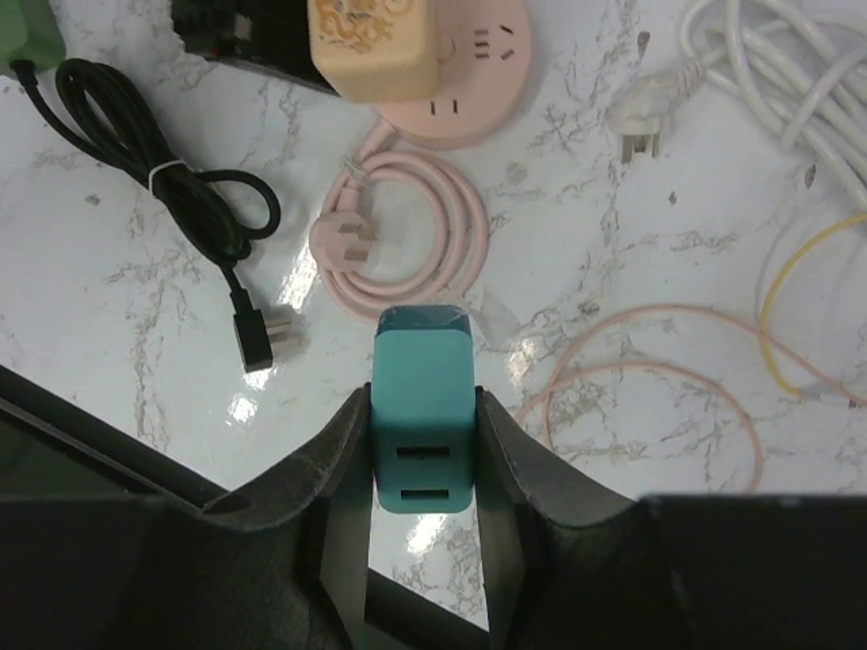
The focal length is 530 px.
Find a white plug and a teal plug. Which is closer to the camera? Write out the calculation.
White plug: pixel (642, 114), depth ≈ 29.1 cm
Teal plug: pixel (423, 392), depth ≈ 12.9 cm
Compare the depths: 12.9 < 29.1
Answer: teal plug
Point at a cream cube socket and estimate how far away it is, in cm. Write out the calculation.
Position in the image: (371, 46)
Opposite edges: (312, 51), (436, 51)
Span in pixels = 436 - 312 = 124 px
Real span ≈ 5.8 cm
Distance from the camera = focal length * real span / span in pixels = 530 * 5.8 / 124 = 24.8 cm
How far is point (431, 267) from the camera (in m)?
0.34
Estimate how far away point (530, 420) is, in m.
0.35
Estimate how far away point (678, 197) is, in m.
0.32
